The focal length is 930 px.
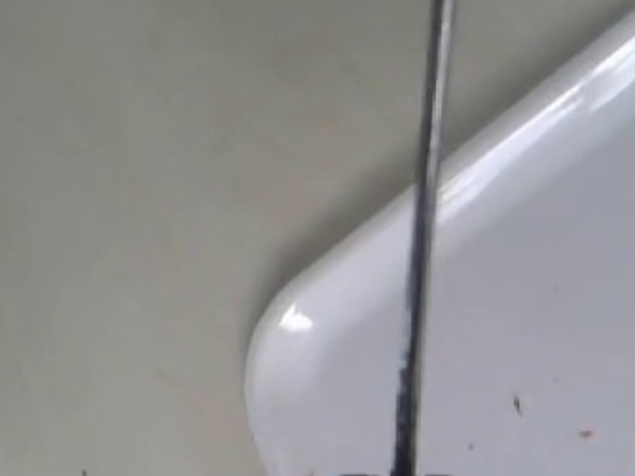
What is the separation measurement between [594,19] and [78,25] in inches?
8.77

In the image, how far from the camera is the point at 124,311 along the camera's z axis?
31.9 centimetres

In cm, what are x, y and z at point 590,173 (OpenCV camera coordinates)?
(6.8, -1.6, 23.1)

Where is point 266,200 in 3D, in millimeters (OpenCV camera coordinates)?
(-16, -12, 298)

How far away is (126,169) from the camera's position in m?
0.343

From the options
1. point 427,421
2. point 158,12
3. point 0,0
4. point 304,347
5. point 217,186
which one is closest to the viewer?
point 427,421

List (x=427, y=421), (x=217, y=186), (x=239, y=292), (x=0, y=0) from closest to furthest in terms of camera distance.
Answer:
(x=427, y=421), (x=239, y=292), (x=217, y=186), (x=0, y=0)

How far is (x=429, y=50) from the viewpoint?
278mm

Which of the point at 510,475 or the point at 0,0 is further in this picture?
the point at 0,0

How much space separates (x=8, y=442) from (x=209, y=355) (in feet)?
0.299

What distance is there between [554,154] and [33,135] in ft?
0.746

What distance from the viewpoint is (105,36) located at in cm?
37.8

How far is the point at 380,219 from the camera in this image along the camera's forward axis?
0.839 feet

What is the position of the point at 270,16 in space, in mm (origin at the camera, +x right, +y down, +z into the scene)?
(-16, -75, 325)

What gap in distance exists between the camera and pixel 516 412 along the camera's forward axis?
22.2 cm

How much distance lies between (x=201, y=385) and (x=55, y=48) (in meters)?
0.176

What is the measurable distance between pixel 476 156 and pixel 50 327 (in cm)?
17.4

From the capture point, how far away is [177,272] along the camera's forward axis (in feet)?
1.020

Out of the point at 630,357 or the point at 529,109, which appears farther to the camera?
the point at 529,109

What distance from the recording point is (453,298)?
242mm

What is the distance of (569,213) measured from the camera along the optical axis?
0.230m

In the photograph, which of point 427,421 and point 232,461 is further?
point 232,461

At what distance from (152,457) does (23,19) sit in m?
0.216
